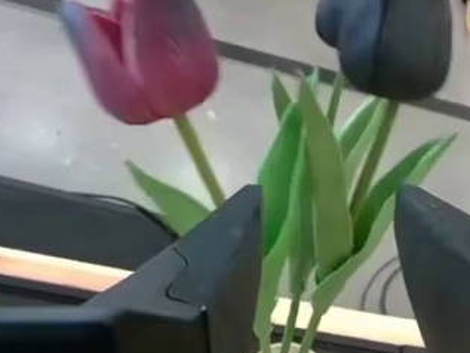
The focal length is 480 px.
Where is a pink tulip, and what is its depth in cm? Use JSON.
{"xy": [144, 43], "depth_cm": 13.1}
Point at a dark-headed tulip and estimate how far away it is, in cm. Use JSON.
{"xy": [384, 14], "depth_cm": 13.8}
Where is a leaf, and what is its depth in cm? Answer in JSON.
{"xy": [325, 162], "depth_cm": 16.9}
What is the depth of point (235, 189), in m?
1.367
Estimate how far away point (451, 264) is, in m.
0.078
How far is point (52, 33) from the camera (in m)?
1.528
